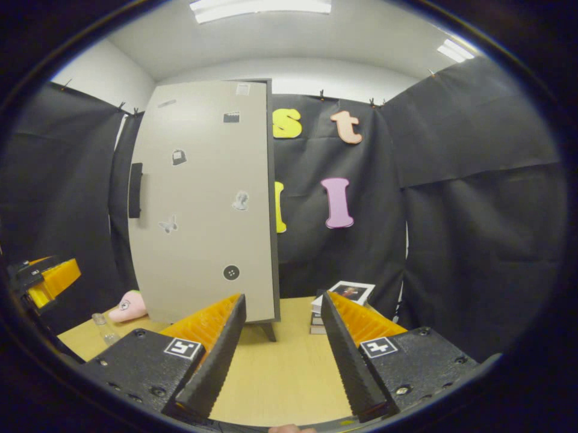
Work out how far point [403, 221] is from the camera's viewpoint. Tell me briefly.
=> Estimated at 95.2 cm.
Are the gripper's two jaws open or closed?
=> The gripper's two jaws are open, with a gap between them.
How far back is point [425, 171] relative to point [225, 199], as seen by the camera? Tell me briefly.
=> 38.4 cm more distance.
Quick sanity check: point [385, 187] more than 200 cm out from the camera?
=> No.
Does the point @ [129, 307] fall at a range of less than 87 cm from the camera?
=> Yes.
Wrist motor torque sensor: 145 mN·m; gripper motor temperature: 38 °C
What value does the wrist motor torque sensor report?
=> The wrist motor torque sensor reports 145 mN·m.
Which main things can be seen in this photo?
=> There is a tall pale cabinet-like panel with small stickers, large colourful letters on black curtains, a small stack of books or boxes, a pink object, and a black and orange gripper on a light wooden table.
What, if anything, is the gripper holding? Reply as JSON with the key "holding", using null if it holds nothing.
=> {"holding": null}
